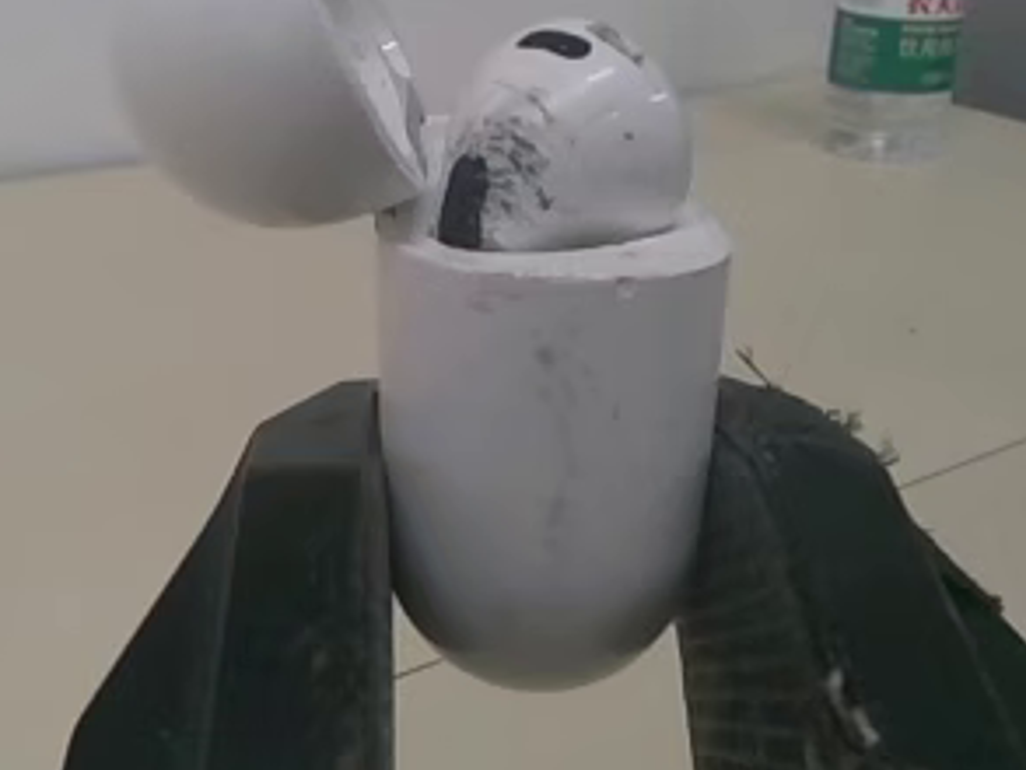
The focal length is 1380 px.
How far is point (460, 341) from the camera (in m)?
0.077
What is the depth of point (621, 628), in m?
0.082
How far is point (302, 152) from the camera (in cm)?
7.5
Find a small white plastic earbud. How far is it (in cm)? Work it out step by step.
Location: (569, 134)
Edge pixels: (449, 136), (688, 136)
Size in pixels = 688 − 449 = 239 px
Actual size ≈ 1.4 cm
Depth = focal length × actual size ÷ size in pixels = 1380 × 1.4 ÷ 239 = 8.1 cm
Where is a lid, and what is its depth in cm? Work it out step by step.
Location: (257, 54)
Edge pixels: (134, 127), (378, 4)
Size in pixels = √((378 − 134)² + (127 − 4)²) = 273 px
Actual size ≈ 1.5 cm
Depth = focal length × actual size ÷ size in pixels = 1380 × 1.5 ÷ 273 = 7.6 cm
